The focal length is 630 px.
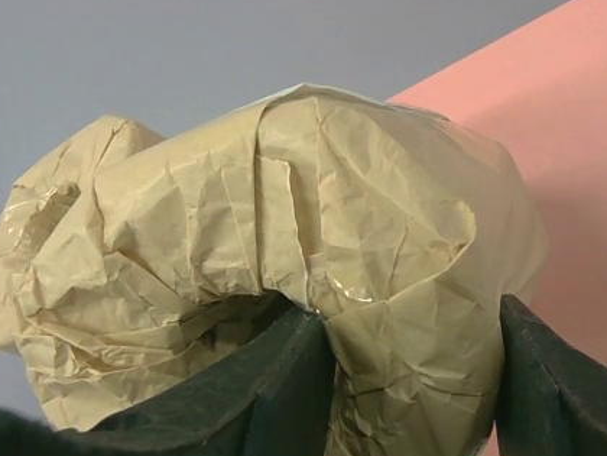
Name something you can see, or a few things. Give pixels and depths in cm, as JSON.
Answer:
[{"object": "crumpled brown roll", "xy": [279, 238], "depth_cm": 12.5}]

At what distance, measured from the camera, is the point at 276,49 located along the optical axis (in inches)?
20.19

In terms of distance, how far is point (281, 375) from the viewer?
0.303 feet

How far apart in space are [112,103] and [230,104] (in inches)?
3.87

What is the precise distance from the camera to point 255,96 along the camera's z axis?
56.2cm

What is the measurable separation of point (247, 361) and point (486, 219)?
57 mm

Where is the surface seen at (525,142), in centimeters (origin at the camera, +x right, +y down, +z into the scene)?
(9.8, -3.8, 26.6)

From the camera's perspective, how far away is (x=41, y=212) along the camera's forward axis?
10.98 inches

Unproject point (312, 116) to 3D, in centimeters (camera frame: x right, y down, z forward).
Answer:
(0.2, -2.2, 12.6)

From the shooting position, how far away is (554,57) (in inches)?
10.71

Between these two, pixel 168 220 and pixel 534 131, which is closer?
pixel 168 220

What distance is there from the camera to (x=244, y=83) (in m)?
0.548

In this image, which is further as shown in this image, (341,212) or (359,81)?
(359,81)

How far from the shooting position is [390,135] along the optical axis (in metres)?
0.123

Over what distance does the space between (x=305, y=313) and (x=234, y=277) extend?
0.055ft

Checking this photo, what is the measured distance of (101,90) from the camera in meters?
0.560

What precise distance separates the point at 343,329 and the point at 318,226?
0.020m
